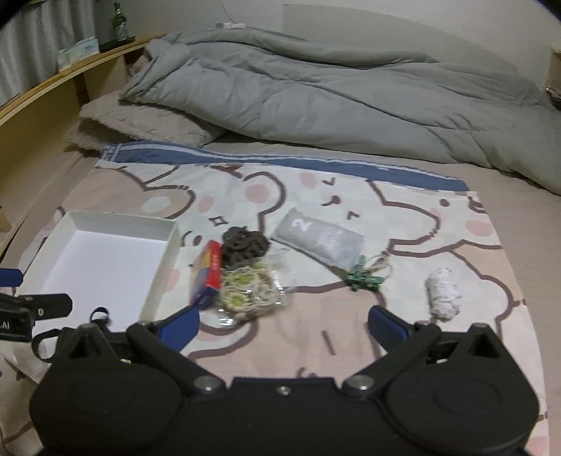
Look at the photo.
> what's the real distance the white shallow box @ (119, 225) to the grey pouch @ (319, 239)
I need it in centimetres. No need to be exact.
Approximately 36 centimetres.
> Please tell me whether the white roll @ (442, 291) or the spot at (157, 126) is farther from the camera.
That would be the spot at (157, 126).
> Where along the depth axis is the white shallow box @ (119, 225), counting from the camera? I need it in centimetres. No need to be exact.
Estimated at 41 centimetres.
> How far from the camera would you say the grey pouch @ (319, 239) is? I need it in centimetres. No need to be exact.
Maybe 40 centimetres.
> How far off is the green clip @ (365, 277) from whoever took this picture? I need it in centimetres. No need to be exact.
That's 36 centimetres.
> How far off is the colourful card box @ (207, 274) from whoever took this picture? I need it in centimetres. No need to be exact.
About 33 centimetres.
